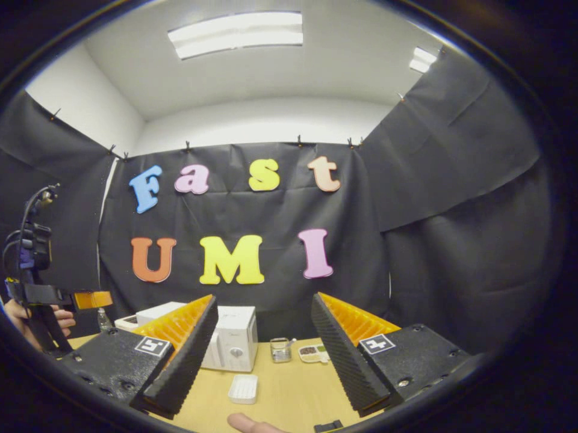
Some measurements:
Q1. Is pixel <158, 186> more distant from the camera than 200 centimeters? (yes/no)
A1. no

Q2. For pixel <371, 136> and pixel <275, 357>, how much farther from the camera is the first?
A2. 64.1 centimeters

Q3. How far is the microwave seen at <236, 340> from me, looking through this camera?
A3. 48.1 centimeters

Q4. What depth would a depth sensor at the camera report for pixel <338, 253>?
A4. 108.1 centimeters

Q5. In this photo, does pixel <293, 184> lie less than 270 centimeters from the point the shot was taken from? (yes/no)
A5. yes

